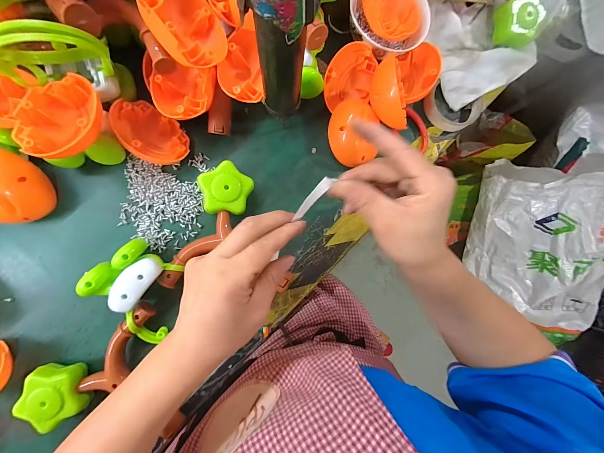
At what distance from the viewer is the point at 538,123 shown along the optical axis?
90.2cm

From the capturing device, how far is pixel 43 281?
342 millimetres

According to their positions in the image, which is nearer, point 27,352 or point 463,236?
point 27,352

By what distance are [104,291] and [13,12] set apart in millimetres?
294

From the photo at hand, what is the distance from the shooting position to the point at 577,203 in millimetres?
739

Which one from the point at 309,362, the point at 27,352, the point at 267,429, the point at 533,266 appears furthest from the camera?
the point at 533,266

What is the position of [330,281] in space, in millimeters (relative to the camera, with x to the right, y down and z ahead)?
(45, 87, 429)

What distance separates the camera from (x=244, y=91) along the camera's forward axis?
31.7 cm

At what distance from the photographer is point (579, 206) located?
0.742 m

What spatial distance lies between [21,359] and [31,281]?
9.1 centimetres

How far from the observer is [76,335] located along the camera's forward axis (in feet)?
1.114

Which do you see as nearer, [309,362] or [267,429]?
[267,429]

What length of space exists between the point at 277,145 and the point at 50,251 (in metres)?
0.328

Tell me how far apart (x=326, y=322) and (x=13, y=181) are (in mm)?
408

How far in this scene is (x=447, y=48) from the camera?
0.413 m

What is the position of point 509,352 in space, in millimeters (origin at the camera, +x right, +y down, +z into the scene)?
(198, 120, 257)

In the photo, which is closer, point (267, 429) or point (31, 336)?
point (267, 429)

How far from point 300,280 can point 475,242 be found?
843 mm

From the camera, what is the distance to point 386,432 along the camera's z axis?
0.182m

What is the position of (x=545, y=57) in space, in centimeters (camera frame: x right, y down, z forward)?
(67.5, -46.9, 74.8)

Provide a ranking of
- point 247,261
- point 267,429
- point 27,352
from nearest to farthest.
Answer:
point 247,261
point 267,429
point 27,352

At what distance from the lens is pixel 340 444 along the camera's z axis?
186 millimetres

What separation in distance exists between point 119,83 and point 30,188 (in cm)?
16.3
